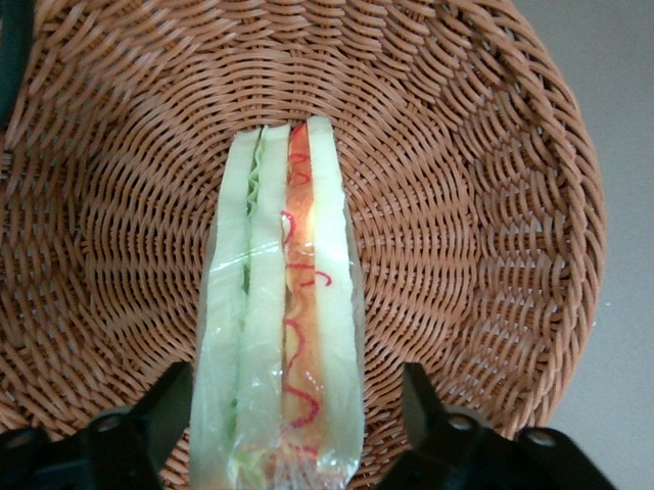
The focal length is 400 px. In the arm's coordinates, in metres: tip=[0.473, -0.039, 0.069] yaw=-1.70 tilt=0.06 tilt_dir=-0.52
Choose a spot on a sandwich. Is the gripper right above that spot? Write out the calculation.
Sandwich: pixel (278, 347)
Spot straight below the gripper: (300, 377)
Error right in the picture ≈ -0.005 m
Error up in the picture ≈ 0.028 m
Picture right, in the arm's axes = (cos(yaw), sin(yaw)) = (cos(-1.70), sin(-1.70)) = (-0.129, -0.992)
Picture up, in the arm's axes = (-sin(yaw), cos(yaw)) = (0.992, -0.129)
Move = error right · picture right + error up · picture up = -0.005 · (-0.129, -0.992) + 0.028 · (0.992, -0.129) = (0.028, 0.001) m
Target = tip + move = (0.473, -0.039) + (0.028, 0.001) = (0.501, -0.038) m
Distance to move = √(0.028² + 0.001²) = 0.028 m
Lined up (within 0.02 m)? 0.028 ≥ 0.02, so no
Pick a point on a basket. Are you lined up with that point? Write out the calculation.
Basket: pixel (480, 236)
Spot straight below the gripper: (300, 377)
Error right in the picture ≈ 0.096 m
Error up in the picture ≈ 0.053 m
Picture right, in the arm's axes = (cos(yaw), sin(yaw)) = (cos(-1.70), sin(-1.70)) = (-0.129, -0.992)
Picture up, in the arm's axes = (-sin(yaw), cos(yaw)) = (0.992, -0.129)
Move = error right · picture right + error up · picture up = 0.096 · (-0.129, -0.992) + 0.053 · (0.992, -0.129) = (0.040, -0.102) m
Target = tip + move = (0.473, -0.039) + (0.040, -0.102) = (0.513, -0.141) m
Distance to move = √(0.040² + (-0.102)²) = 0.110 m
Lined up (within 0.02 m)? 0.110 ≥ 0.02, so no
